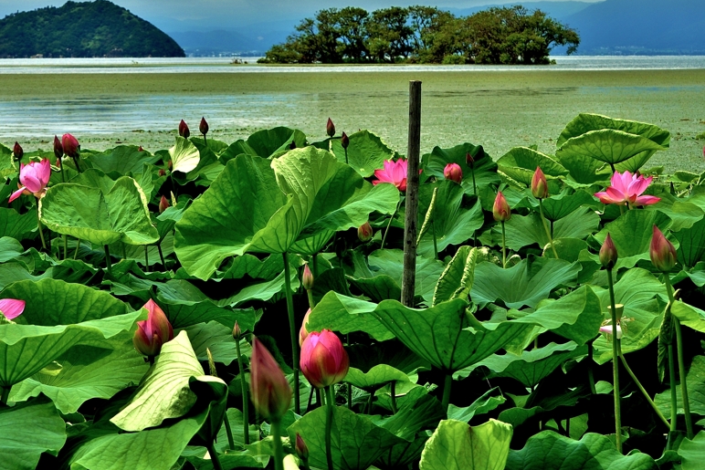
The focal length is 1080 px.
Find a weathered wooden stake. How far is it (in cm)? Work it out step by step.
Location: (411, 194)
Edges: (407, 307), (415, 80)
Apparent span = √((415 − 407)² + (307 − 80)²) = 227 px
Real span ≈ 63.0 cm
Depth = focal length × real span ÷ apparent span = 1080 × 63.0 ÷ 227 = 299.7 cm
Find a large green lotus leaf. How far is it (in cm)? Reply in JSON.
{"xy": [24, 344], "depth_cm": 225.3}
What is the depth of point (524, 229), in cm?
443.3
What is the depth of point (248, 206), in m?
3.01
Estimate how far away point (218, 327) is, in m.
3.00
